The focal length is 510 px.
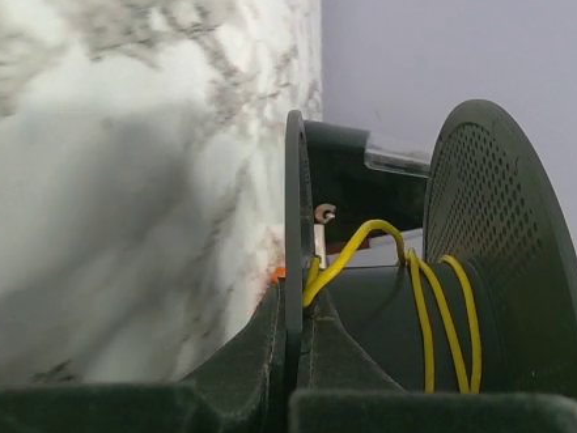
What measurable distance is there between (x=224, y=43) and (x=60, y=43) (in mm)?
152

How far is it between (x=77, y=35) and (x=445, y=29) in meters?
0.62

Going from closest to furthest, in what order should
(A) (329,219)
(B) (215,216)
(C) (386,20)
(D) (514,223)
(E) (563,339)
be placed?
(E) (563,339) → (D) (514,223) → (B) (215,216) → (A) (329,219) → (C) (386,20)

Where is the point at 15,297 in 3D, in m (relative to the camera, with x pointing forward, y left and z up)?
(0.134, 0.070, -0.021)

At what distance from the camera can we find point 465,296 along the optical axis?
162 mm

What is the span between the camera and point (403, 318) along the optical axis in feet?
0.53

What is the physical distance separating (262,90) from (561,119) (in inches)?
19.17

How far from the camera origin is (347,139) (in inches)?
18.21

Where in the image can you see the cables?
(421, 325)

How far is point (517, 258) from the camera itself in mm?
138

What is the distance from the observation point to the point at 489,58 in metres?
0.67

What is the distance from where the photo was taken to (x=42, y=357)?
0.14 meters

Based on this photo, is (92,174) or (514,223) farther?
(92,174)

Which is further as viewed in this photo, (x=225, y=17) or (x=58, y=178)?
(x=225, y=17)

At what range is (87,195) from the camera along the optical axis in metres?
0.16

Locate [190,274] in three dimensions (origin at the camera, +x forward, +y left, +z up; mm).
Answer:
(248, 47, -28)

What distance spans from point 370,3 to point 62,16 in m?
0.62

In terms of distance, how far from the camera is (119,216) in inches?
7.24
